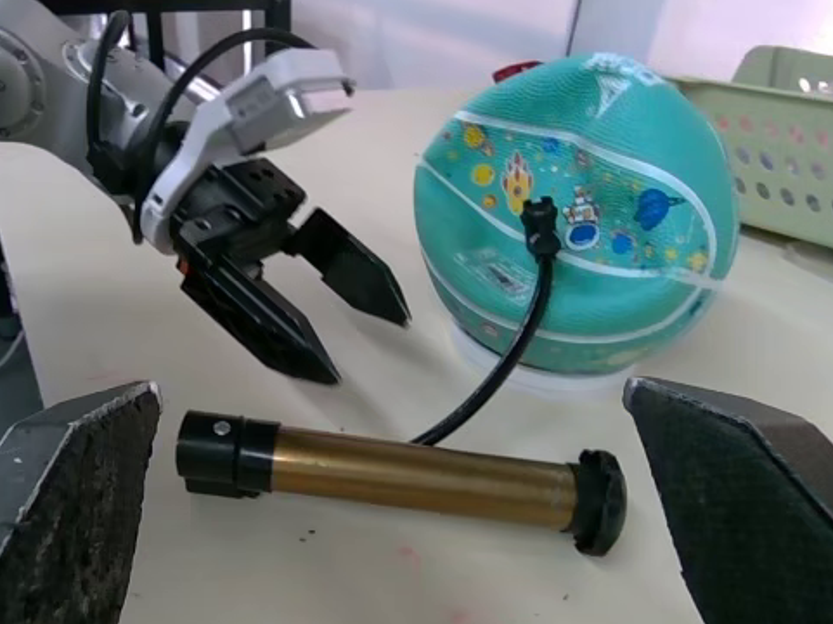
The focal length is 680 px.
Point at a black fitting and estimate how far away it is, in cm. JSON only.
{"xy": [600, 481], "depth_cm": 27.4}
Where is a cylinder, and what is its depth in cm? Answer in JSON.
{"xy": [227, 455], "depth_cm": 27.7}
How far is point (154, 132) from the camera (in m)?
0.296
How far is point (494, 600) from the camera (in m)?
0.271
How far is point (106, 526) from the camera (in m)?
0.081
